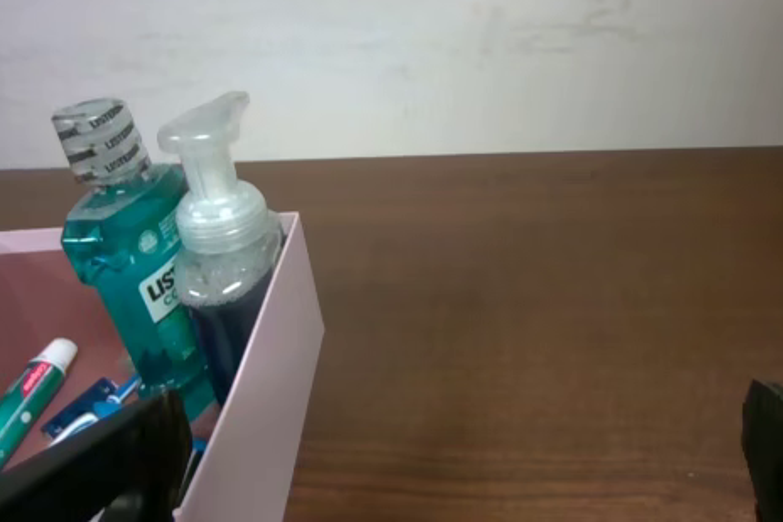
Q: Please say whether the box at (274, 392) lies to the right of the robot's hand. Yes or no?
A: no
Q: What forward distance along the gripper's axis separates the fingertips from the box at (274, 392)?
A: 0.129 m
